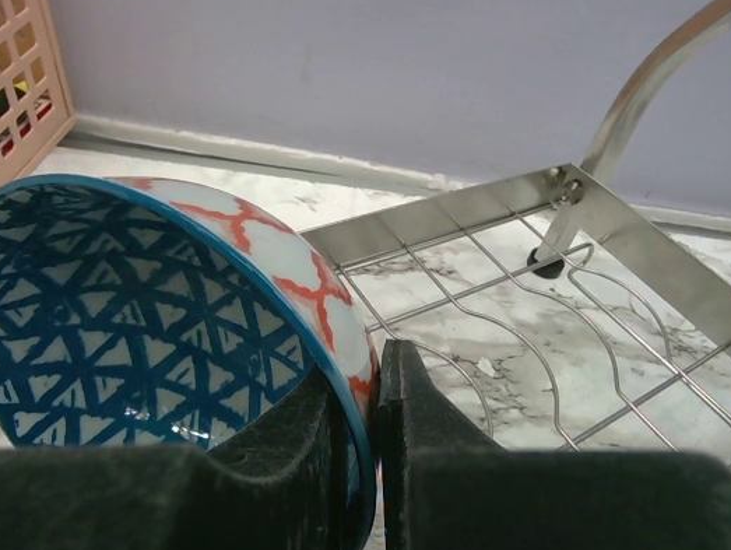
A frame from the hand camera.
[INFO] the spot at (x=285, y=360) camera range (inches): 7
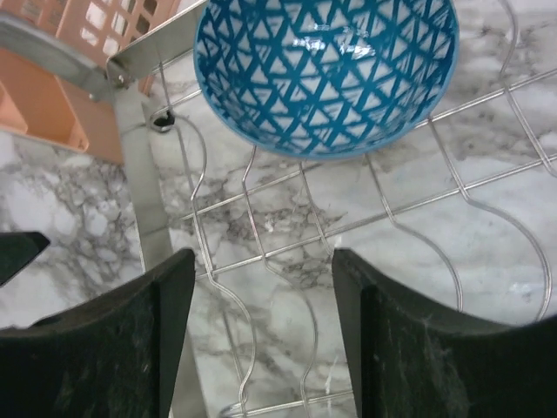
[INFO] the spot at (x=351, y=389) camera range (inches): 9
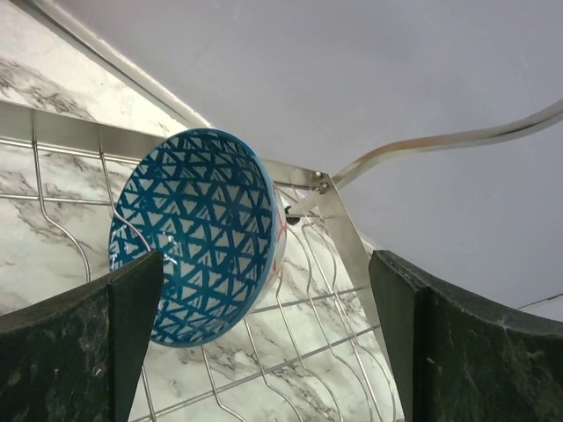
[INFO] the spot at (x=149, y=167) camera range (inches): 8
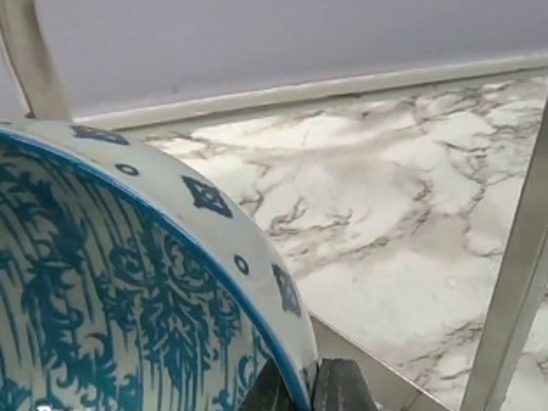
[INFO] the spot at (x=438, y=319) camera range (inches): 14
